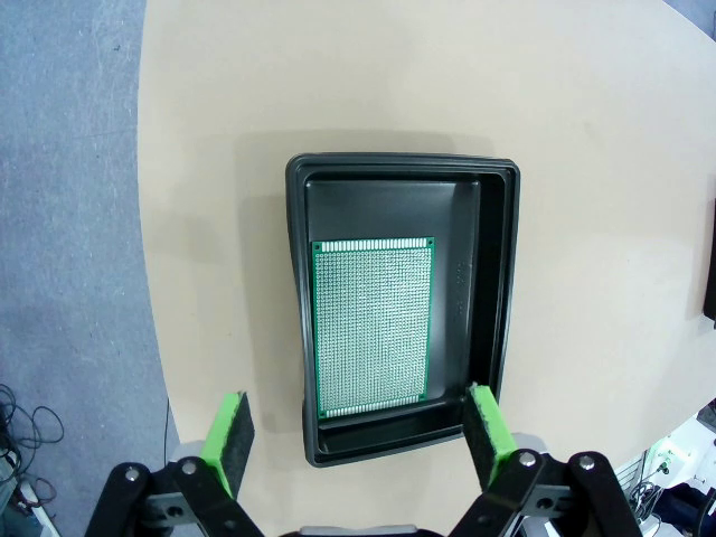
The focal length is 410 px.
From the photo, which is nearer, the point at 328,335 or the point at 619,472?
the point at 328,335

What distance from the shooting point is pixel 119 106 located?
0.887 metres

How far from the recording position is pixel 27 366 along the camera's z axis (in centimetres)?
94.3

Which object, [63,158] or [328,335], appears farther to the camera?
[63,158]

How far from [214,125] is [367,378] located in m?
0.184

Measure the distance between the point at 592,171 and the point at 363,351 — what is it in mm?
237

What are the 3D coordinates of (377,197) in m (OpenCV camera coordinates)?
(0.011, -0.045, 0.233)

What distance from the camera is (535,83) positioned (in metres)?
0.257

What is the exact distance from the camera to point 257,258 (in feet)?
0.751

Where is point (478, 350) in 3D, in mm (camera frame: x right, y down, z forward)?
(83, 53, 269)

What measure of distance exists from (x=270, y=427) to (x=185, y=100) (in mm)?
212

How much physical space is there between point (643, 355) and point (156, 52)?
52.4cm

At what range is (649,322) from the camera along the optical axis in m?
0.361

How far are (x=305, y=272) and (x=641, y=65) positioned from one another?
375 mm

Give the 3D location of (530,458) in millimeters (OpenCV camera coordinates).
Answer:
(47, 50, 95)

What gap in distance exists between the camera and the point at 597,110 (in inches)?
11.01

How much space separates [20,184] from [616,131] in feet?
4.318

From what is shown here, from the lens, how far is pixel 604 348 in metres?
0.342

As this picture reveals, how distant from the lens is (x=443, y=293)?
0.860 feet

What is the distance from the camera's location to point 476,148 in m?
0.254

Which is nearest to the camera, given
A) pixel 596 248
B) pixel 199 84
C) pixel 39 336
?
pixel 199 84

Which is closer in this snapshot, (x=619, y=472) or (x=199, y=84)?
(x=199, y=84)

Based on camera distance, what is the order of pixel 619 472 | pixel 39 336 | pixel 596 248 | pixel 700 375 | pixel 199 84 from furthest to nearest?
pixel 39 336 > pixel 619 472 > pixel 700 375 > pixel 596 248 > pixel 199 84
